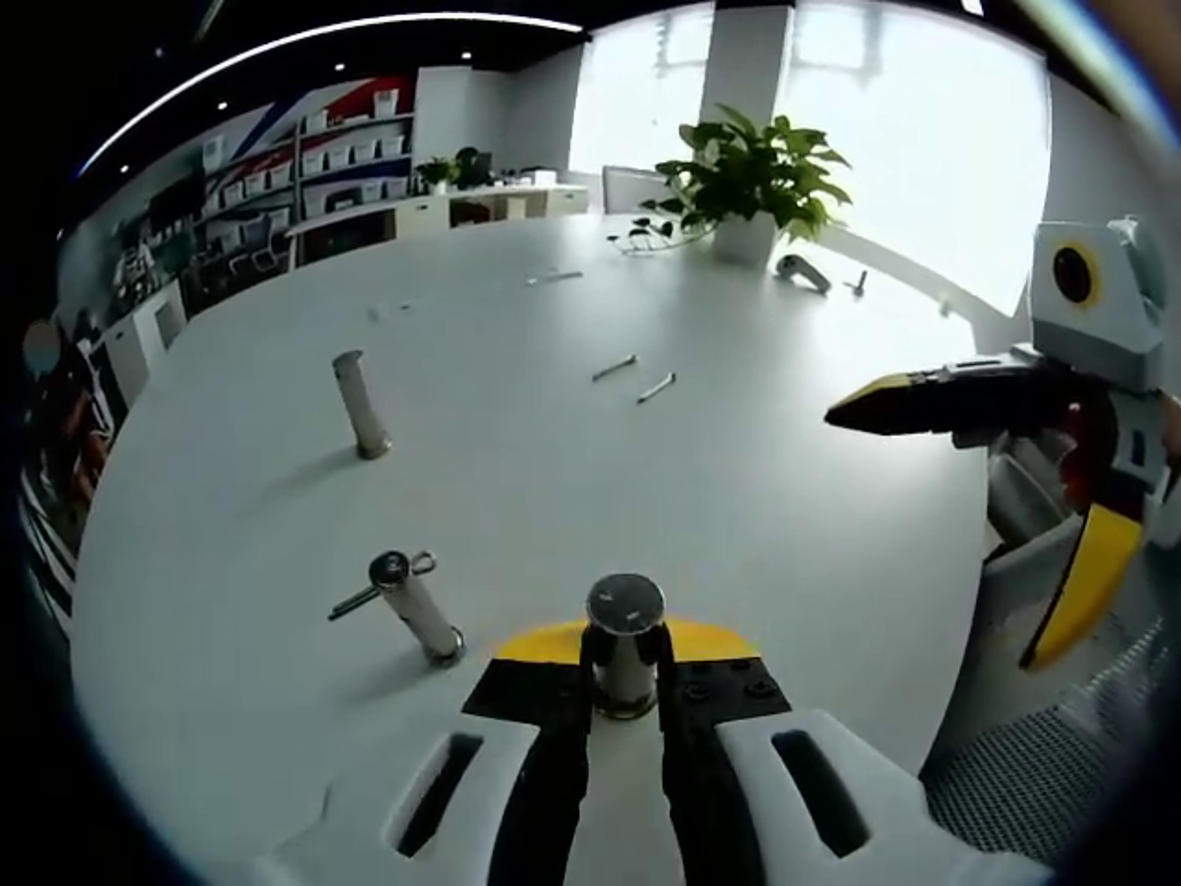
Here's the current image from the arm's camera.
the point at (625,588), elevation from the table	6.4 cm
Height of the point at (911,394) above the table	9.7 cm
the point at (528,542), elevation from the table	0.0 cm
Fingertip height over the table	3.7 cm
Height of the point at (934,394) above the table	10.2 cm
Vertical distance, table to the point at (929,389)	10.3 cm
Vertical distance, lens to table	15.6 cm
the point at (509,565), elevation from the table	0.0 cm
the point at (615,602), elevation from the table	6.4 cm
